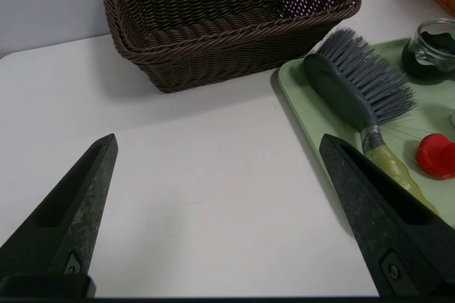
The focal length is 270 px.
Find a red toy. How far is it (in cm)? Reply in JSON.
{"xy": [439, 156], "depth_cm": 28.6}
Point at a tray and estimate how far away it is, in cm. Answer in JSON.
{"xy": [298, 97], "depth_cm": 36.8}
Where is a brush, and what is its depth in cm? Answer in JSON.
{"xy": [357, 92], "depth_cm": 30.8}
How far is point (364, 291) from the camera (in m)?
0.248
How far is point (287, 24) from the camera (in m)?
0.303
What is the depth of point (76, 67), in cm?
43.7
